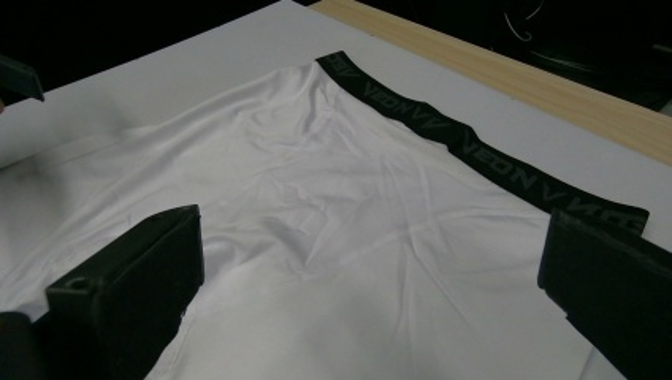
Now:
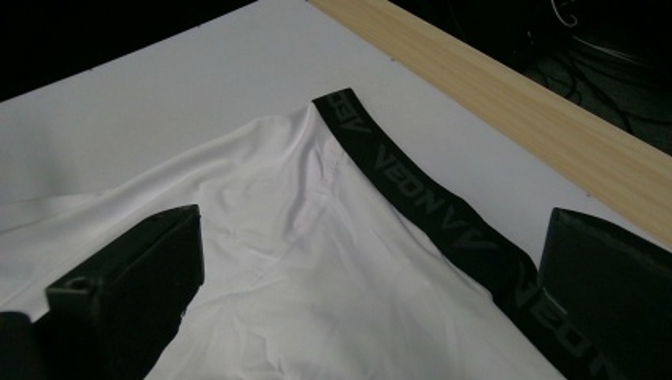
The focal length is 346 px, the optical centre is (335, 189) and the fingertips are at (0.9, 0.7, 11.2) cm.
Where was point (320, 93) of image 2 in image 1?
[320, 55]
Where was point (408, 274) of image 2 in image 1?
[391, 145]
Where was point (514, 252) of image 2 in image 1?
[461, 125]
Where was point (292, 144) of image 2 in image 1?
[303, 86]
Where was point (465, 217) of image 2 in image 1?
[428, 112]
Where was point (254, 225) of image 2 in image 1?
[281, 131]
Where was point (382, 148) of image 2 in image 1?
[368, 84]
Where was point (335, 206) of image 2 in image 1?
[337, 116]
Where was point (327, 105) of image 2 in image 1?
[326, 62]
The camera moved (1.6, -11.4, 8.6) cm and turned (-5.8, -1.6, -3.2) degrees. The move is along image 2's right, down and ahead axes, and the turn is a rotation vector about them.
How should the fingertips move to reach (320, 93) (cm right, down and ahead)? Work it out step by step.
Same point in image 1: (320, 55)
Lens distortion: small
Without the rotation = (320, 55) rotated by (5.8, 1.6, 3.2) degrees = (338, 13)
Disparity in y = 13 - 93 = -80 px
Pixels from centre = 13 - 189 = -176 px
Depth = (focal length * move down - pixels from centre * move ahead) / disparity = (346 * (-11.4) - (-176) * 8.6) / (-80) = (-3944.4 - (-1513.6)) / (-80) = -2430.8 / (-80) = 30.4 cm
Right of the camera = (x - centre x) * depth / focal length = (320 - 335) * 30.4 / 346 = -1.3 cm
Down from the camera = (y - centre y) * depth / focal length = (93 - 189) * 30.4 / 346 = -8.4 cm
From the fingertips = (right, down, depth) - fingertips = (-1.3, -8.4, 30.4) - (0.9, 0.7, 11.2) = (-2.2, -9.1, 19.2) cm
If I closed now, would that point be between the fingertips? no
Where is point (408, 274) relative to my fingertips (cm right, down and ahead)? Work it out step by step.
Same point in image 1: (391, 145)
Lens distortion: small
Without the rotation = (391, 145) rotated by (5.8, 1.6, 3.2) degrees = (405, 112)
Disparity in y = 112 - 274 = -162 px
Pixels from centre = 112 - 189 = -77 px
Depth = (focal length * move down - pixels from centre * move ahead) / disparity = (346 * (-11.4) - (-77) * 8.6) / (-162) = (-3944.4 - (-662.2)) / (-162) = -3282.2 / (-162) = 20.3 cm
Right of the camera = (x - centre x) * depth / focal length = (408 - 335) * 20.3 / 346 = 4.3 cm
Down from the camera = (y - centre y) * depth / focal length = (274 - 189) * 20.3 / 346 = 5.0 cm
From the fingertips = (right, down, depth) - fingertips = (4.3, 5.0, 20.3) - (0.9, 0.7, 11.2) = (3.4, 4.3, 9.1) cm
If I closed now, would that point be between the fingertips? no
